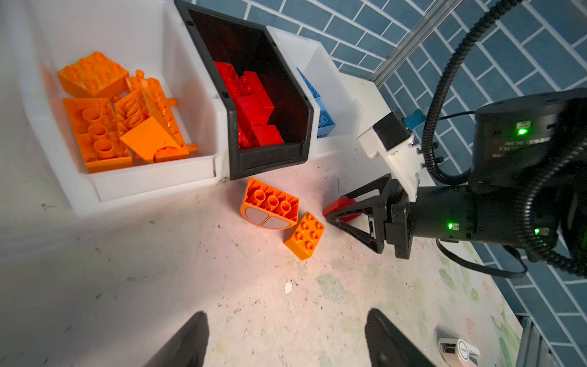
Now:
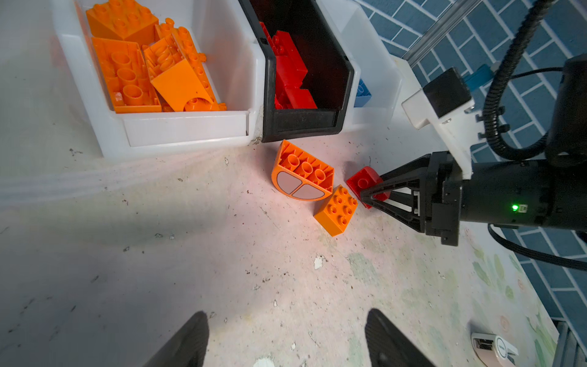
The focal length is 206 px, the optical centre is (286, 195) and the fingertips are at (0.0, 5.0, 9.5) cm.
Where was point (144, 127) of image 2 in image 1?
[113, 183]
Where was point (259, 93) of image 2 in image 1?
[223, 140]
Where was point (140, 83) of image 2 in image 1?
[110, 136]
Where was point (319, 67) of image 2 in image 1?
[284, 104]
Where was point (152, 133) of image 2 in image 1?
[122, 187]
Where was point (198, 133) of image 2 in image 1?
[167, 181]
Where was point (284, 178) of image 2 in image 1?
[251, 213]
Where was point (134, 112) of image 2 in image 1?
[103, 170]
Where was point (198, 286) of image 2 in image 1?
[170, 324]
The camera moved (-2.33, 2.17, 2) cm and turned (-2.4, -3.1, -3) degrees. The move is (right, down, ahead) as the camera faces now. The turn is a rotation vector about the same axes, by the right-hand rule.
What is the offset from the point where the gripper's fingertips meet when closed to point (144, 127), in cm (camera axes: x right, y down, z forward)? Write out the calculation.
Same point in image 1: (113, 183)
Lens distortion: small, but non-square pixels can throw off triangulation
Depth ≈ 14.1 cm
Right of the camera ≈ -9.8 cm
Down from the camera ≈ -4.4 cm
Offset = (right, down, depth) − fingertips = (-9.8, -4.4, 14.1) − (0.0, 5.0, 9.5) = (-9.8, -9.4, 4.6) cm
Between the fingers? no
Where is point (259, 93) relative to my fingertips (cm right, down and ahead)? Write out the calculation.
Same point in image 1: (223, 140)
Lens distortion: small, but non-square pixels can throw off triangulation
Depth ≈ 17.8 cm
Right of the camera ≈ -2.4 cm
Down from the camera ≈ -8.3 cm
Offset = (right, down, depth) − fingertips = (-2.4, -8.3, 17.8) − (0.0, 5.0, 9.5) = (-2.4, -13.3, 8.3) cm
Between the fingers? no
